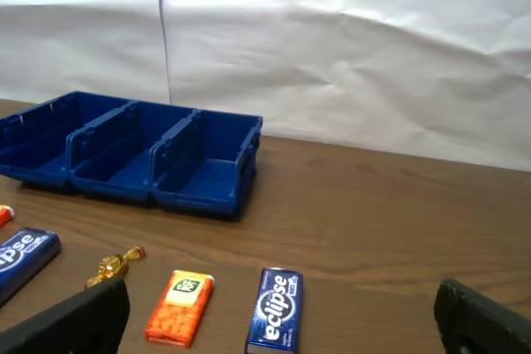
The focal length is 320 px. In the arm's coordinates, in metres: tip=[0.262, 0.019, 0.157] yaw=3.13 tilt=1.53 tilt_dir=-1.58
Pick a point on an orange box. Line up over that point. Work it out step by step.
Orange box: pixel (176, 315)
Spot straight below the gripper: below the image
Error right in the image ≈ -0.076 m
Error up in the image ≈ 0.095 m
Image right, in the arm's axes = (cos(yaw), sin(yaw)) = (cos(3.13), sin(3.13)) = (-1.000, 0.012)
Image up, in the arm's axes = (-sin(yaw), cos(yaw)) = (-0.012, -1.000)
Move = error right × image right + error up × image up = -0.076 × (-1.000, 0.012) + 0.095 × (-0.012, -1.000) = (0.075, -0.096) m
Target = tip + move = (0.262, 0.019) + (0.075, -0.096) = (0.337, -0.077) m
Length of the move = √(0.075² + (-0.096)²) = 0.122 m
Lined up before the move (within 0.02 m)? 0.122 ≥ 0.02, so no
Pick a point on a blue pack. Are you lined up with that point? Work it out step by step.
Blue pack: pixel (272, 333)
Spot straight below the gripper: below the image
Error right in the image ≈ 0.002 m
Error up in the image ≈ 0.077 m
Image right, in the arm's axes = (cos(yaw), sin(yaw)) = (cos(3.13), sin(3.13)) = (-1.000, 0.012)
Image up, in the arm's axes = (-sin(yaw), cos(yaw)) = (-0.012, -1.000)
Move = error right × image right + error up × image up = 0.002 × (-1.000, 0.012) + 0.077 × (-0.012, -1.000) = (-0.003, -0.077) m
Target = tip + move = (0.262, 0.019) + (-0.003, -0.077) = (0.259, -0.058) m
Length of the move = √((-0.003)² + (-0.077)²) = 0.077 m
Lined up (within 0.02 m)? 0.077 ≥ 0.02, so no
